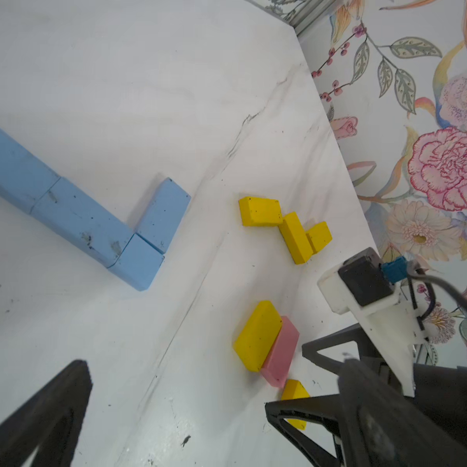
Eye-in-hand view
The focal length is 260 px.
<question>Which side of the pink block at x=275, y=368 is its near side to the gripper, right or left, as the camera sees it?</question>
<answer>Left</answer>
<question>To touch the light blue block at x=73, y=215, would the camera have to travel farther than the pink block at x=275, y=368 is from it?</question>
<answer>No</answer>
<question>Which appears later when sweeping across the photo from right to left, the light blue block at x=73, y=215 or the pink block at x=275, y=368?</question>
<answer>The light blue block</answer>
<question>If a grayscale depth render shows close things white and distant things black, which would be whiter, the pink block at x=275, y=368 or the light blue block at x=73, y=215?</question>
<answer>The light blue block</answer>
